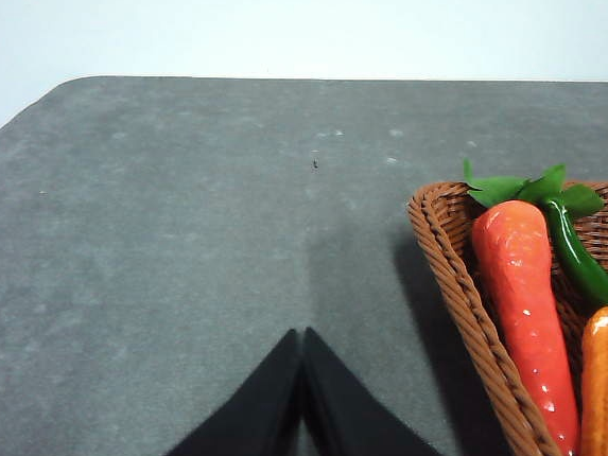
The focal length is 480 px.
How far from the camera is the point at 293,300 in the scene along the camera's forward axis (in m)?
0.317

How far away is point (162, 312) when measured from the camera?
0.306 metres

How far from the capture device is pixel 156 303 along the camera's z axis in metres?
0.312

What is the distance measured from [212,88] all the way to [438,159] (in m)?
0.353

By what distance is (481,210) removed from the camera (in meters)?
0.303

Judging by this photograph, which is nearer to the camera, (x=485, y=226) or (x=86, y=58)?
(x=485, y=226)

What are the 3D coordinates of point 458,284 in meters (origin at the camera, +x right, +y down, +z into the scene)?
(0.074, 0.027, 0.231)

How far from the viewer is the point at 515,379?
185 millimetres

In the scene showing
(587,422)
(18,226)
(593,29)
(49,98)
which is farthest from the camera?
(593,29)

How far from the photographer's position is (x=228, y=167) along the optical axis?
1.569ft

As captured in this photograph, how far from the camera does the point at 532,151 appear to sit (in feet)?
1.704

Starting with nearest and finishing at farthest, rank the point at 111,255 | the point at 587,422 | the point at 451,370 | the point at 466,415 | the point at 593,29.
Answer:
the point at 587,422 < the point at 466,415 < the point at 451,370 < the point at 111,255 < the point at 593,29

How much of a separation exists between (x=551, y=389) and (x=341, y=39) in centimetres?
59.2

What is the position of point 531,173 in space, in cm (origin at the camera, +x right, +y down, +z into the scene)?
(22.5, -5.4, 47.7)

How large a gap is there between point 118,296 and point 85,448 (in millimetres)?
108

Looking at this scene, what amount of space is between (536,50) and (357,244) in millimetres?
532

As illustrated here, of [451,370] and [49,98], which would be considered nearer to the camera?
[451,370]

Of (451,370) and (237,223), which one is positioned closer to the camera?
(451,370)

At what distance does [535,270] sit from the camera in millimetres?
255

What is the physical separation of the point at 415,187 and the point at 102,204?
0.915 feet

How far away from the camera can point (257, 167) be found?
0.480 m

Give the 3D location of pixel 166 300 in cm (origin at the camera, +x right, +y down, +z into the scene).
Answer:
(-9.0, 4.7, 31.6)

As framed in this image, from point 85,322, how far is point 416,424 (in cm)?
20.1
